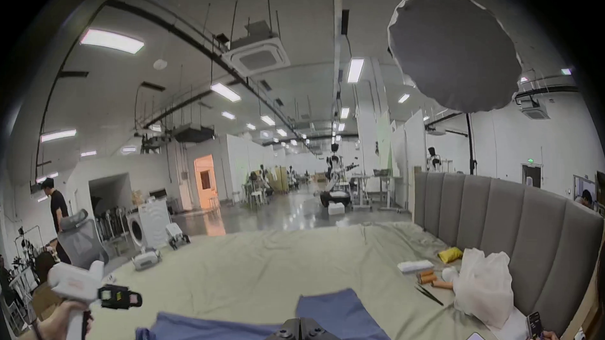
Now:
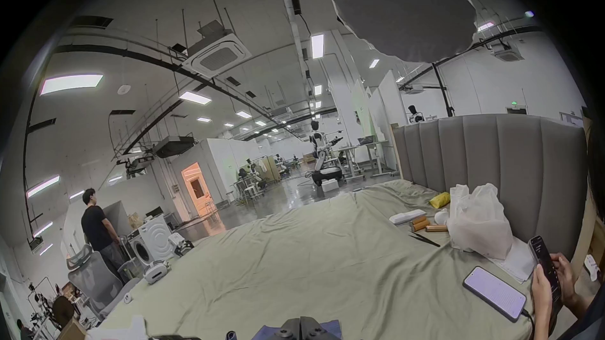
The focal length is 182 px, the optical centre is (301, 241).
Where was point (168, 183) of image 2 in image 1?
[178, 168]
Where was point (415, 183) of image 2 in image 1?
[425, 230]
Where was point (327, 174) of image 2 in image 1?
[335, 197]
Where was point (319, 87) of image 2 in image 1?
[346, 110]
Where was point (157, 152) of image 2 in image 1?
[176, 135]
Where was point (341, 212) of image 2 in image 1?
[348, 245]
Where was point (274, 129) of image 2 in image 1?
[293, 141]
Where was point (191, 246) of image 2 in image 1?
[187, 241]
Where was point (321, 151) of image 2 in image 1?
[335, 173]
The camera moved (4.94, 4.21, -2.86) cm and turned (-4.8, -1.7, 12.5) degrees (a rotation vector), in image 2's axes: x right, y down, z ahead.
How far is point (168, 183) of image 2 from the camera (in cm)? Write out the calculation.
Match in image 1: (178, 168)
Lens distortion: too large to triangulate
Depth ≈ 618.6 cm
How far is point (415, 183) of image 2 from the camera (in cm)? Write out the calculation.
Match in image 1: (425, 230)
Lens distortion: too large to triangulate
Depth ≈ 90.1 cm
